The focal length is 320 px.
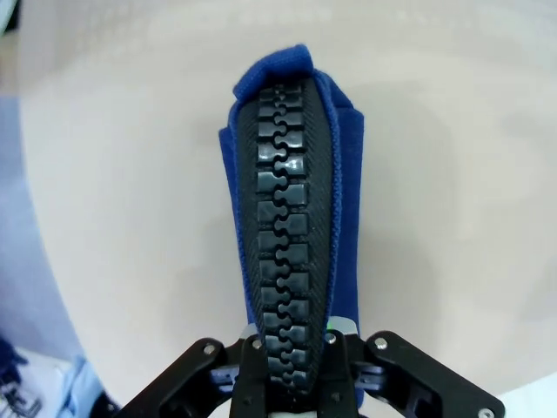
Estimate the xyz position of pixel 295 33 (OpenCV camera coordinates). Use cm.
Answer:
(0.9, -10.6, 16.5)

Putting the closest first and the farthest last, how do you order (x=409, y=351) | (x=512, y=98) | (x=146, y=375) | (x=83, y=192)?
(x=409, y=351)
(x=512, y=98)
(x=83, y=192)
(x=146, y=375)

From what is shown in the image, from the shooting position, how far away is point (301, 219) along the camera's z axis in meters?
0.071

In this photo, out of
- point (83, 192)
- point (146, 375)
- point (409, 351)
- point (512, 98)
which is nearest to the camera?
point (409, 351)

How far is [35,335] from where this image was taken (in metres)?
1.474

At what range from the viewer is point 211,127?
0.600 feet

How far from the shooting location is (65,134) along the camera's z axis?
7.34 inches

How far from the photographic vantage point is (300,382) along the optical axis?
0.266ft

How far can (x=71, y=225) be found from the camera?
20.7 centimetres

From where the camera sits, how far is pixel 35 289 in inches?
53.51

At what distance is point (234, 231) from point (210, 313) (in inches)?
2.74

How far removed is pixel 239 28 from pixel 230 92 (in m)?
0.041

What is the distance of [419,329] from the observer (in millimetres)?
219

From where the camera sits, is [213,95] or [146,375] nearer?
[213,95]

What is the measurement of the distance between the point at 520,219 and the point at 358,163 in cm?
14.8

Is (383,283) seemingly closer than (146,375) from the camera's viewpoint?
Yes

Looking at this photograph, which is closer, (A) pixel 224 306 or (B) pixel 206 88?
(B) pixel 206 88

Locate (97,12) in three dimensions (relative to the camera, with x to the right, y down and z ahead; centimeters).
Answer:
(-12.6, -14.0, 16.0)

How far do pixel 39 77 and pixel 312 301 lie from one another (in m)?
0.248

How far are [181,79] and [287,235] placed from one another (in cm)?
14.8

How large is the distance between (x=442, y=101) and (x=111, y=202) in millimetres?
230

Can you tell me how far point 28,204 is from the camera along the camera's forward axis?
1.210 m

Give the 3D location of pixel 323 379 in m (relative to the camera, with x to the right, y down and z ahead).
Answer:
(0.013, 0.048, 0.083)
